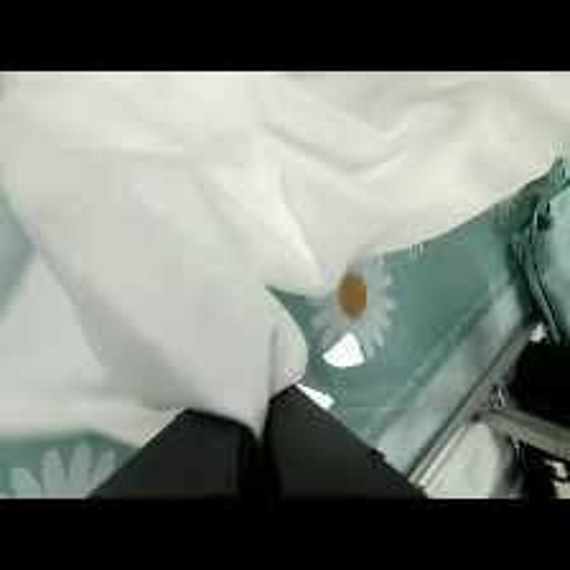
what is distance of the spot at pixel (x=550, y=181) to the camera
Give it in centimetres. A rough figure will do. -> I'd say 81 cm.
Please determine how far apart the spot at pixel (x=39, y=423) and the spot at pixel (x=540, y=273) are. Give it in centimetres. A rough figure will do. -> My estimate is 62 cm.
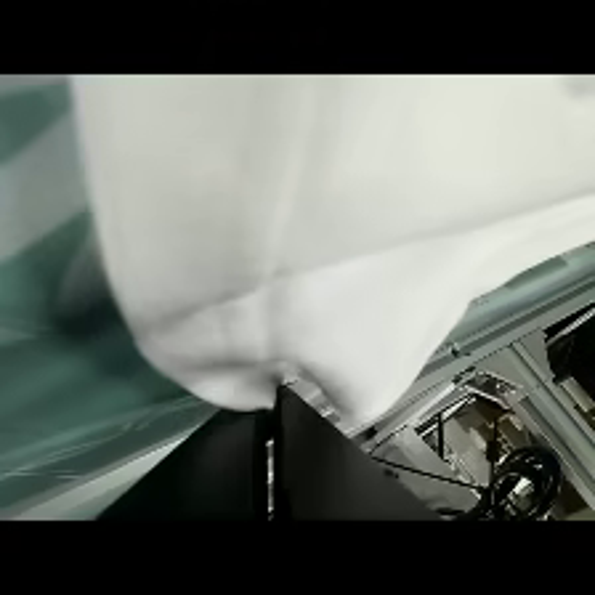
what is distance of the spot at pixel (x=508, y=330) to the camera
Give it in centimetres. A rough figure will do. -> I'd say 37 cm.
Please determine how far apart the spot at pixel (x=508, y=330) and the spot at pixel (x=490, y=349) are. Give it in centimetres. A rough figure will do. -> My estimate is 2 cm.
